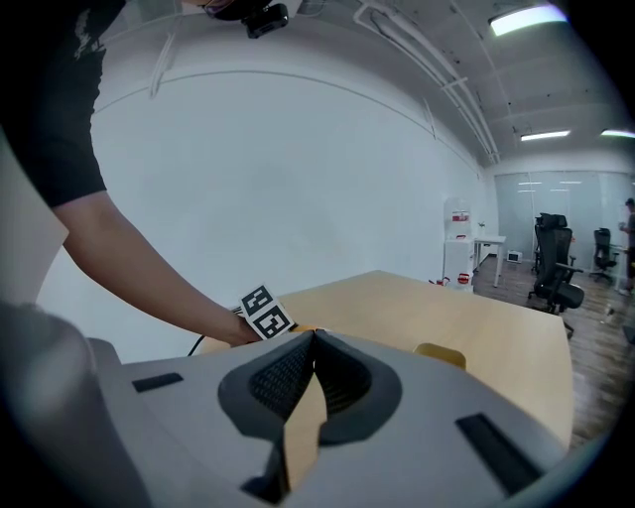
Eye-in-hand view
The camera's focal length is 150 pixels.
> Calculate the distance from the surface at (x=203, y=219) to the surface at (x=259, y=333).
Straight-line distance, the surface at (x=203, y=219) to the surface at (x=259, y=333): 577 mm.
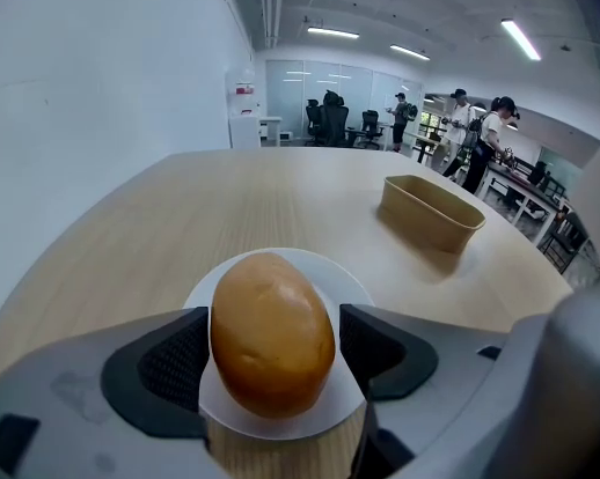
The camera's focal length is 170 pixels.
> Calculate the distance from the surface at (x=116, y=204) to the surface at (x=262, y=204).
Straight-line distance, the surface at (x=116, y=204) to the surface at (x=262, y=204): 301 mm.
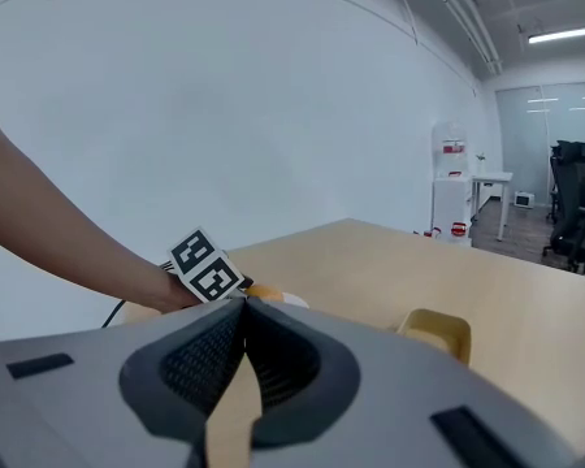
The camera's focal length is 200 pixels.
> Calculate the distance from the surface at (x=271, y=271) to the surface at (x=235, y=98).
Straight-line distance, the surface at (x=271, y=271) to the surface at (x=235, y=98): 615 mm.
